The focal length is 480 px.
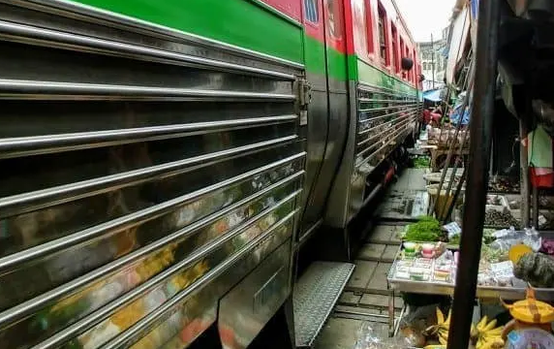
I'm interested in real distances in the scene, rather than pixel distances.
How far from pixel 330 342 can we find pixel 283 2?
2682 mm

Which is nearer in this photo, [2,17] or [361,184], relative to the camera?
[2,17]

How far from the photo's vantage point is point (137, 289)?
1.42 metres

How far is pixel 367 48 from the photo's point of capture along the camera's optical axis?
4961 millimetres

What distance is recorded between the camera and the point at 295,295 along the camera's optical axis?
12.7 feet

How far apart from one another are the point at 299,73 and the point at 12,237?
217 centimetres

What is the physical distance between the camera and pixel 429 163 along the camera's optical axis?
11.9 m

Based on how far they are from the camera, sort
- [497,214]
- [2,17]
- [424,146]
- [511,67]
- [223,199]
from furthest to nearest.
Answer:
[424,146] → [497,214] → [511,67] → [223,199] → [2,17]

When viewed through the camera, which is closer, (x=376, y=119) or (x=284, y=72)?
(x=284, y=72)

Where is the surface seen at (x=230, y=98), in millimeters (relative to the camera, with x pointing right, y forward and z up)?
(-188, 1941, 311)

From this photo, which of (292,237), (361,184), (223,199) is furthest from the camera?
(361,184)

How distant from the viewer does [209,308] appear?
1892 mm

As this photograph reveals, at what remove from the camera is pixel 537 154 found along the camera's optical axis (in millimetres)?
4536

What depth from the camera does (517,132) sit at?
25.7 ft

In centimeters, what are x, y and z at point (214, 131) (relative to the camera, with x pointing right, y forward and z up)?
(-24, 183, 17)

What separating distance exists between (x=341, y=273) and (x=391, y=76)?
3.98 metres

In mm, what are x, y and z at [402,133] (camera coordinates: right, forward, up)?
(2414, 9341, 807)

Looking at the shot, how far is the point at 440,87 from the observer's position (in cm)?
2277

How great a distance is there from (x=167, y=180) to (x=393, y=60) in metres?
7.28

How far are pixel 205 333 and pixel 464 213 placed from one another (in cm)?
157

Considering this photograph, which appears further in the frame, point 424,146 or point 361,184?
point 424,146

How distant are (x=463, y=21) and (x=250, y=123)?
724 cm

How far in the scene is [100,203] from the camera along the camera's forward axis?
1258 millimetres
